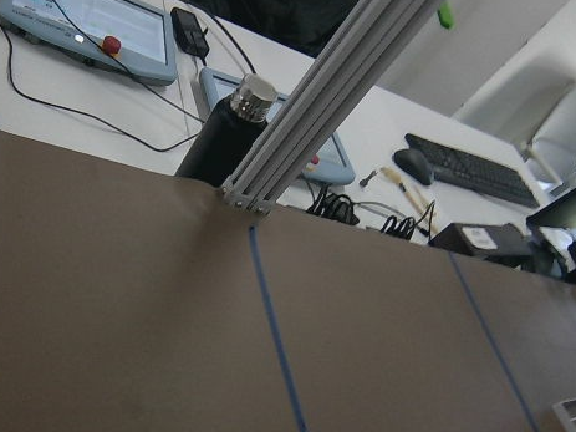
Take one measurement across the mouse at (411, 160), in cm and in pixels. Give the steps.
Physical size ≈ 10.0 cm
Opposite edges: (400, 149), (432, 181)
Apparent size = sqrt((432 - 400)^2 + (181 - 149)^2) = 45 px
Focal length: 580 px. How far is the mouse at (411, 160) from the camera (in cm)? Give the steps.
Distance from the camera = focal length * physical size / apparent size = 580 * 10.0 / 45 = 128.9 cm
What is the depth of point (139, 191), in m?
0.667
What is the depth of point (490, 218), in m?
1.370
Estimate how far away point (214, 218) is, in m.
0.704
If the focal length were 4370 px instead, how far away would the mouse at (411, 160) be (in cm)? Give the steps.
Distance from the camera = focal length * physical size / apparent size = 4370 * 10.0 / 45 = 971.1 cm
